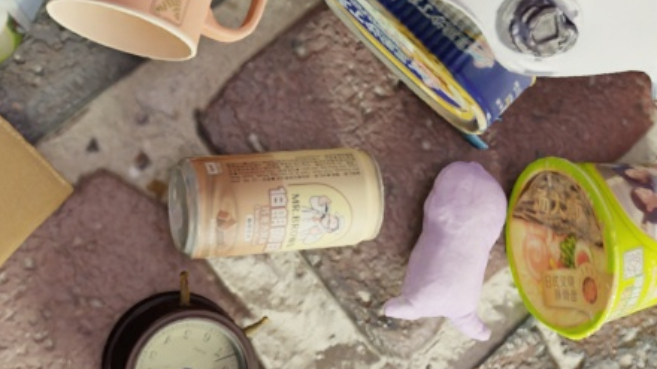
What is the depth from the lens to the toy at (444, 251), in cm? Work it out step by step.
Edge pixels: (477, 163), (437, 319)
True span across the line of sight ≈ 10.1 cm
Span in pixels = √((477 − 437)² + (319 − 163)²) = 161 px
Focal length ≈ 1370 px
Depth = focal length × true span ÷ span in pixels = 1370 × 10.1 ÷ 161 = 85.9 cm
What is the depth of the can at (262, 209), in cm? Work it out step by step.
Edge pixels: (166, 209), (384, 196)
True span across the line of sight ≈ 12.7 cm
Span in pixels = √((384 − 166)² + (209 − 196)²) = 218 px
Depth = focal length × true span ÷ span in pixels = 1370 × 12.7 ÷ 218 = 79.8 cm
